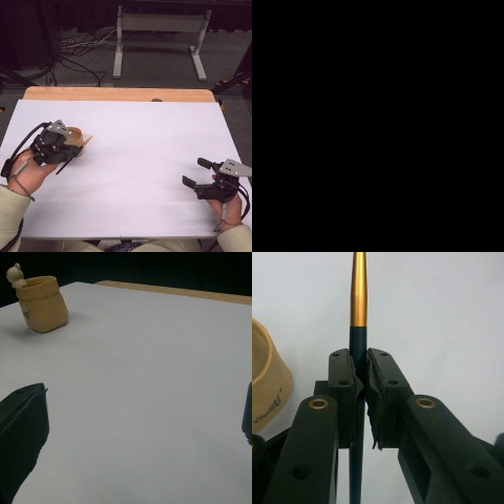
- What distance is the surface at (x=301, y=399) from the camera at (inches)? Tell me briefly.
- 8.1 in or so.
- What's the z-distance of the surface at (x=404, y=348) from the camera (inches)? Tell me briefly.
- 9.5 in, roughly.
- What distance is the surface at (x=303, y=441) from the camera at (inches)? Tell me briefly.
- About 2.2 in from the camera.
- What is the true 3D distance from the surface at (x=404, y=348) to the surface at (x=303, y=441) (inches)? Tell me briefly.
- That's roughly 7.8 in.
